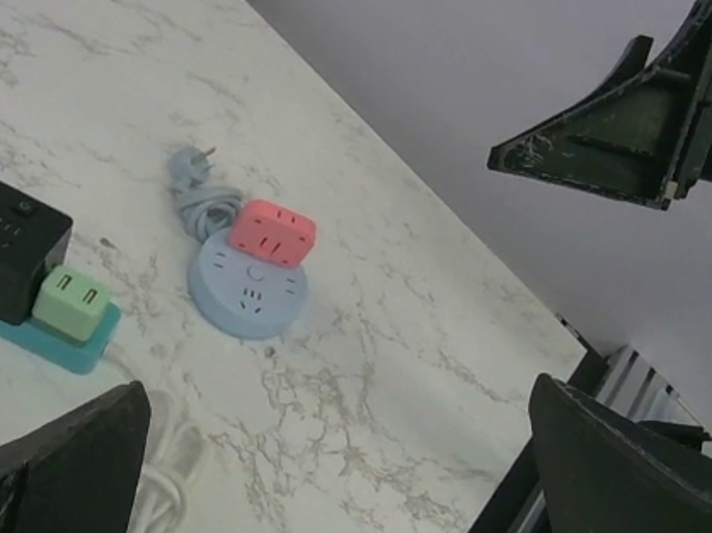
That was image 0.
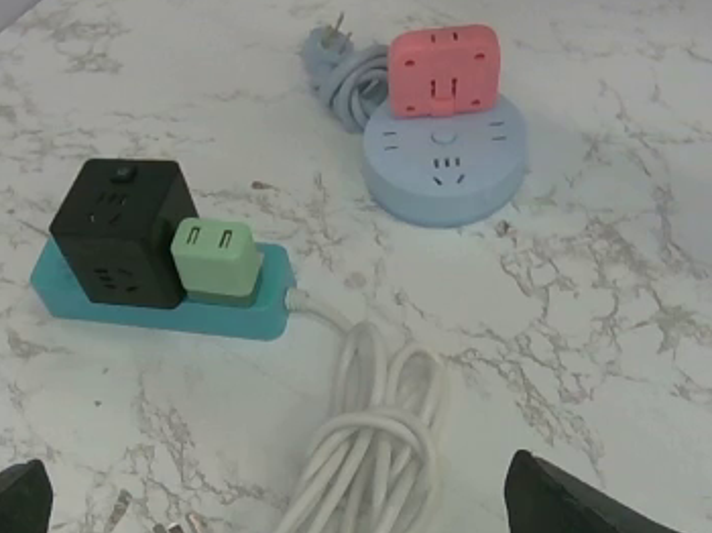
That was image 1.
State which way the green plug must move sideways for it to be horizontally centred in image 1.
Right.
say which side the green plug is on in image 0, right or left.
Left.
